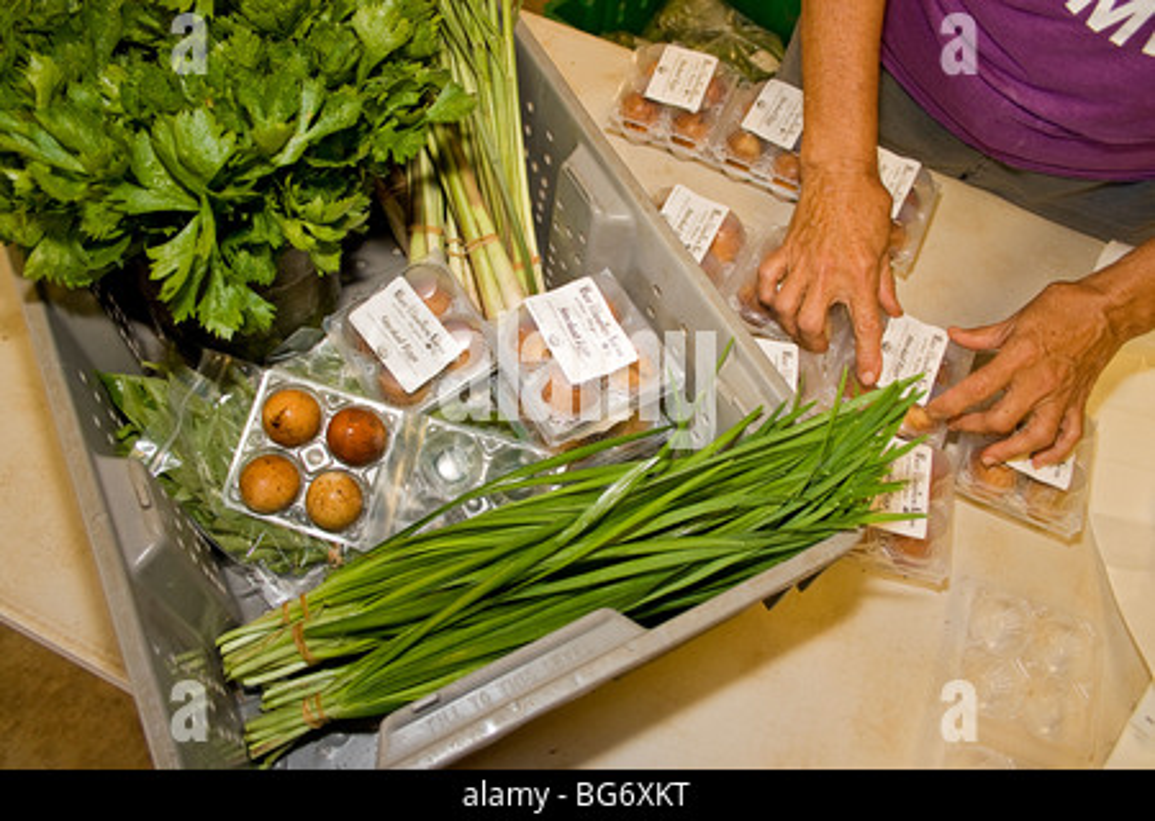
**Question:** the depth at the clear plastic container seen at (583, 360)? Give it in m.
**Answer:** Around 0.728 meters.

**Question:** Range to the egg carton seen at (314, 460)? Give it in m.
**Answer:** It's roughly 0.787 meters from the lens.

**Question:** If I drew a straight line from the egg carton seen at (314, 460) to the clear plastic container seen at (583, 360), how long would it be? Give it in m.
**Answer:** Just about 0.208 meters.

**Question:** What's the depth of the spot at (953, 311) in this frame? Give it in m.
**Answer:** 0.969 meters or so.

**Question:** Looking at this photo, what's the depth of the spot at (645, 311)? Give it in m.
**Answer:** The depth is 0.781 meters.

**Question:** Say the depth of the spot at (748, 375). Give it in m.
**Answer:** Estimated at 0.691 meters.

